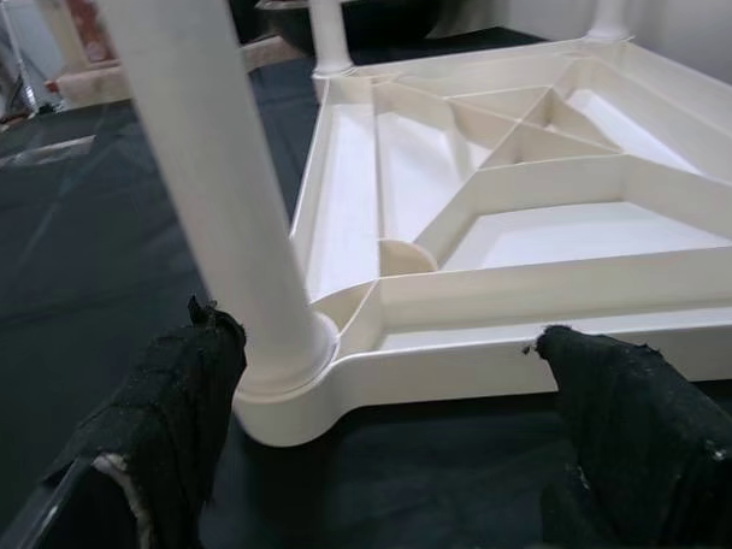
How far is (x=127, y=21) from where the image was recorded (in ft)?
0.358

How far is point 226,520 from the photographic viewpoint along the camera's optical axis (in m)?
0.170

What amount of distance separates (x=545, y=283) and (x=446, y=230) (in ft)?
0.261

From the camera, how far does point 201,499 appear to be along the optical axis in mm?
79

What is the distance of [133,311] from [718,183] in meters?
0.326

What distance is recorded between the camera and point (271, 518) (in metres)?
0.169

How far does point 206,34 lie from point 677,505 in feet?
0.428

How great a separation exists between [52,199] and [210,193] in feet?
1.287

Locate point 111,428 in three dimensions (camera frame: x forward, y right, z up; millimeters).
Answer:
(63, -33, -20)

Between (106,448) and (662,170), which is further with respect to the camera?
(662,170)

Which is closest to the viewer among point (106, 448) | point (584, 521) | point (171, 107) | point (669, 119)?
point (106, 448)

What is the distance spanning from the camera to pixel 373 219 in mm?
304

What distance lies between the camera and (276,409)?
176 mm

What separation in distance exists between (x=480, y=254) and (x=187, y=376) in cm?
21.8

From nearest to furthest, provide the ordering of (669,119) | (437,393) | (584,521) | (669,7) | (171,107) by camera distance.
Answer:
(584,521) → (171,107) → (437,393) → (669,119) → (669,7)

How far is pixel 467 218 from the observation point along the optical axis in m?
0.294

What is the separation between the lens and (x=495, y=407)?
0.632ft

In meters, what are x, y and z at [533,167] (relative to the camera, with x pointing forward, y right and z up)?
(0.291, 0.100, 0.063)

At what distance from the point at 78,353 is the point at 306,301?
0.161 m

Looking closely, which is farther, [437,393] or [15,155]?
[15,155]

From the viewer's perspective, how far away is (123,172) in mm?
476

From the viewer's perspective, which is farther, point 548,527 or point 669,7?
point 669,7

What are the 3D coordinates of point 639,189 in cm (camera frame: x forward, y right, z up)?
(28.6, 16.1, 5.0)
